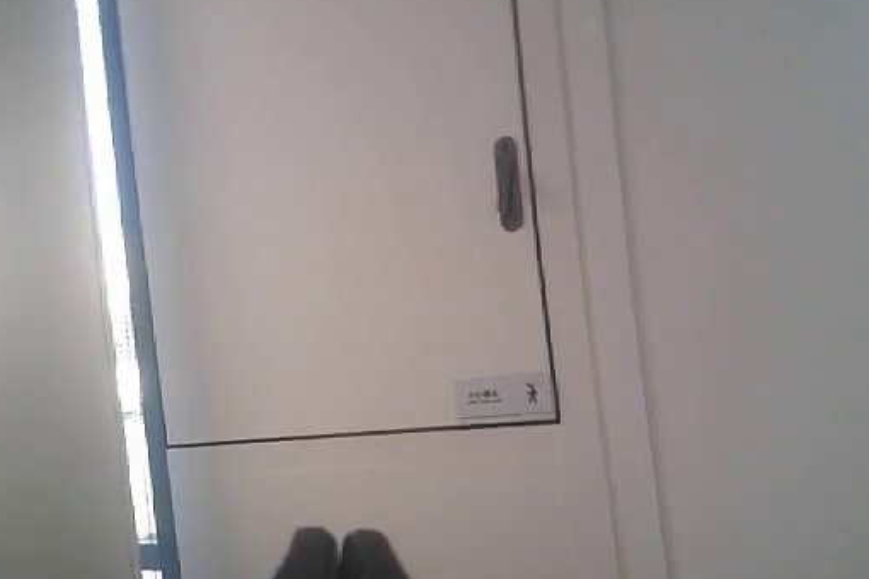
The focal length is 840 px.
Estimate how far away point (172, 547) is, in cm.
125.8
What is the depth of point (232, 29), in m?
1.15
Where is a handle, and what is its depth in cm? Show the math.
Location: (505, 183)
Opposite edges: (504, 136), (511, 230)
Size in pixels = sqrt((511 - 504)^2 + (230 - 136)^2) = 94 px
Real size ≈ 10.6 cm
Distance = focal length * real size / size in pixels = 840 * 10.6 / 94 = 94.7 cm
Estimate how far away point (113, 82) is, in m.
1.22
